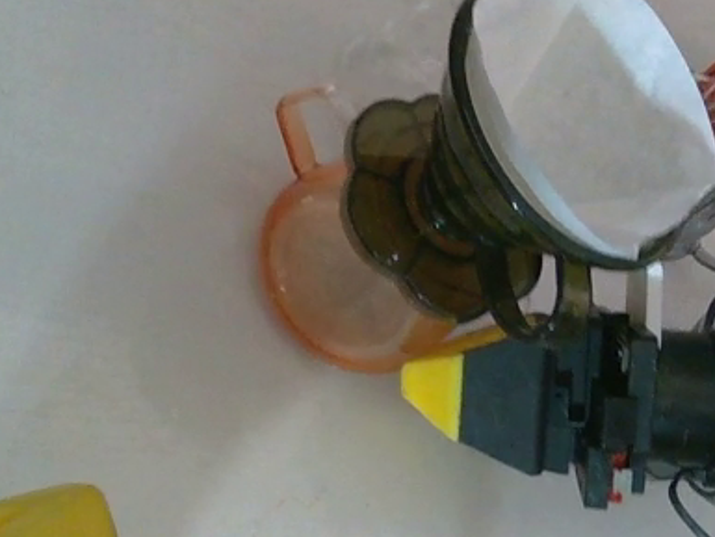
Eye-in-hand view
**With only the camera's flash lighting them and equally reflective surfaces, which should I tell someone will look brighter, the white paper coffee filter near (589, 104) or the orange cup near (318, 279)?**
the white paper coffee filter

**A rangefinder aimed at the orange cup near (318, 279) accidentally measured the white paper coffee filter near (589, 104) instead. Is the resulting reading for the orange cup near (318, 279) too low or too high?**
too low

**If someone crossed the orange cup near (318, 279) over to the gripper's opposite side, would it move left or right as seen by the camera?**
right

**In the camera image, is it false that the smoky dark dripper near (457, 186) isn't on the orange cup near (318, 279)'s left?**
no

**Loading items starting from the right side of the image, is the smoky dark dripper near (457, 186) loaded after or before the white paper coffee filter near (589, 104)?**
after

